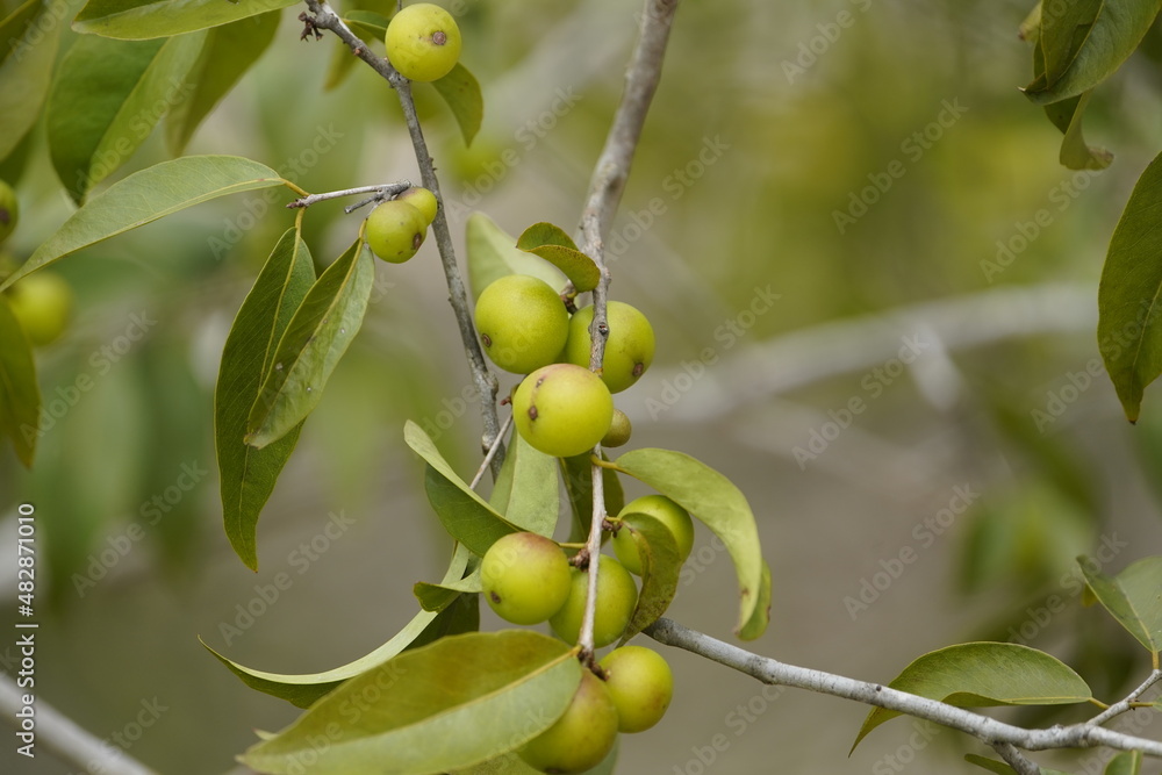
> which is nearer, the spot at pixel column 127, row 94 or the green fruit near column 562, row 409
The green fruit near column 562, row 409
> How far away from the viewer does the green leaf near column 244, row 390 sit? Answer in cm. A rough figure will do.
26 cm
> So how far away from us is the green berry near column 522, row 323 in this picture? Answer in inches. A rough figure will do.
10 in
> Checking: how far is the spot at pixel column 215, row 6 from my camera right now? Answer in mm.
267 mm
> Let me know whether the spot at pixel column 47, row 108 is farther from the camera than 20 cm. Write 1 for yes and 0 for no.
1
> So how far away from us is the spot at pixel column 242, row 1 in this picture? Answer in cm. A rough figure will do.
26 cm
